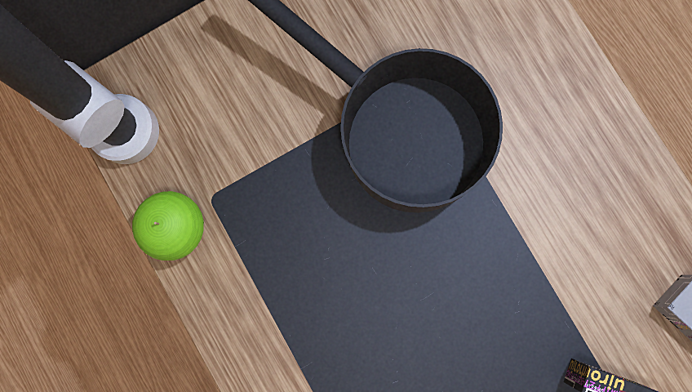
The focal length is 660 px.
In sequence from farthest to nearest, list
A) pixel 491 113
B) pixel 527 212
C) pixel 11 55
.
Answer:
pixel 527 212
pixel 491 113
pixel 11 55

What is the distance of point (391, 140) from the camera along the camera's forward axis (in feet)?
2.594

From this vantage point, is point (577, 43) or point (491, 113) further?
point (577, 43)

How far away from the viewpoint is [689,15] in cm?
171.5

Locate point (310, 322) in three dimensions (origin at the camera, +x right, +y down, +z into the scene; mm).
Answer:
(-41, 147, 775)

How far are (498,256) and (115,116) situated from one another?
1.478 feet

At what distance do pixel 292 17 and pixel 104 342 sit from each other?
4.134 ft

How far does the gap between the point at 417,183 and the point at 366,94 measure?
0.394 ft

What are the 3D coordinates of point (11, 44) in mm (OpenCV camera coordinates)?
(-250, -113, 497)

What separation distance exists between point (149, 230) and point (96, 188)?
3.605ft

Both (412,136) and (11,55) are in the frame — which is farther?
(412,136)

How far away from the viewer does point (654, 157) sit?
2.558ft

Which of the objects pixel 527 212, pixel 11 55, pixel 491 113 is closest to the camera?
pixel 11 55

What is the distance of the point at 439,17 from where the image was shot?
0.809 meters

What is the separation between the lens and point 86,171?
5.694 ft

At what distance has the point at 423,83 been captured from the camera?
2.613 ft

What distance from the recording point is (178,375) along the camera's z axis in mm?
1667

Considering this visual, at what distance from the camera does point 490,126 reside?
0.742 metres

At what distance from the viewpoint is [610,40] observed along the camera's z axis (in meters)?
1.716

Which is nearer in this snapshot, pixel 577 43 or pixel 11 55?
pixel 11 55

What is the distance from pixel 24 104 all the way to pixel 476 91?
4.709ft

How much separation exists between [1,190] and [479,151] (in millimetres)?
1427

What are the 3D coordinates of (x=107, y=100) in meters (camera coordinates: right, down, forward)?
(-0.234, -0.093, 0.652)
